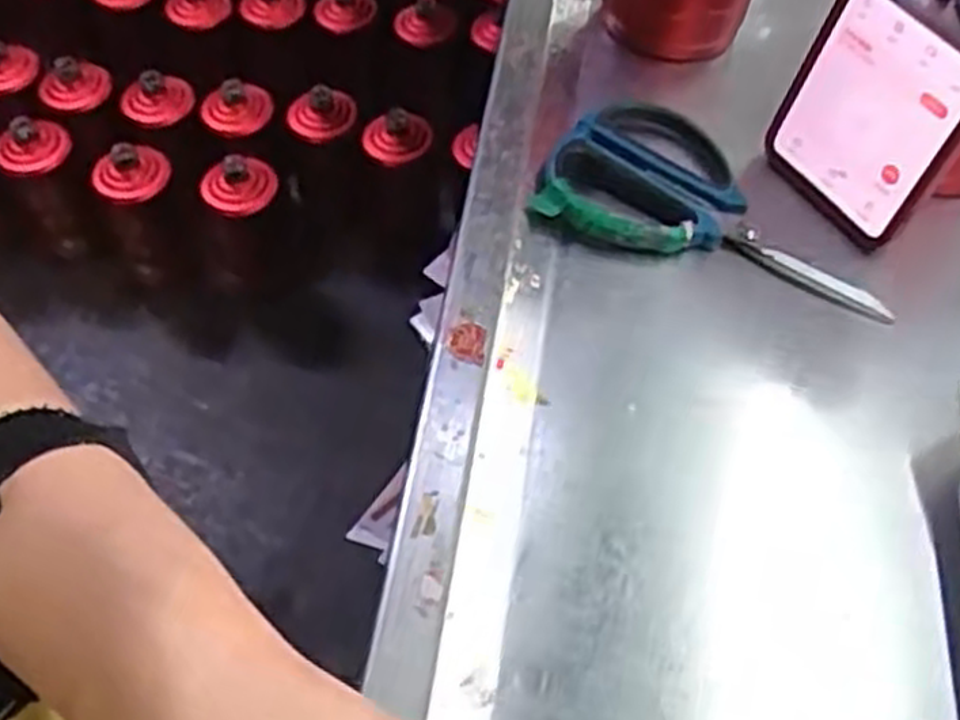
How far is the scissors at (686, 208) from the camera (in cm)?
46.7
